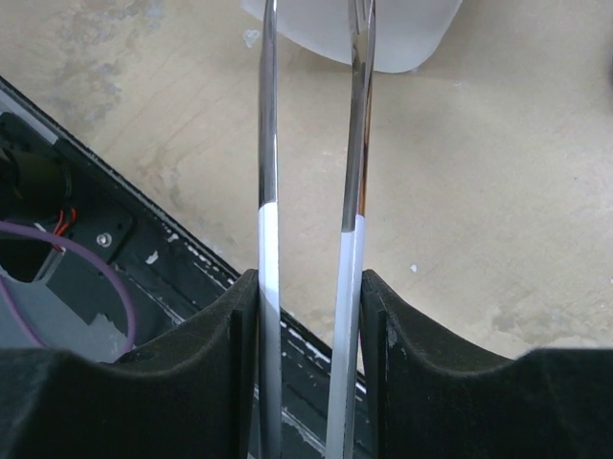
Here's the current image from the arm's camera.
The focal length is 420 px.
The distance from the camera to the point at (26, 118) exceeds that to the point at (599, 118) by 13.4 cm.
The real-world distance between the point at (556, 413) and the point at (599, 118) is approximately 35.1 cm.
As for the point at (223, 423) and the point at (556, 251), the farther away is the point at (556, 251).
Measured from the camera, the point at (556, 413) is 3.3 cm away.
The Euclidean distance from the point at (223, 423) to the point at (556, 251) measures 30.9 cm.
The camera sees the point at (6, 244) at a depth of 42.9 cm.
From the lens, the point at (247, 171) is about 37.6 cm away.
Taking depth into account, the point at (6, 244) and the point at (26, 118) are 13.4 cm apart.
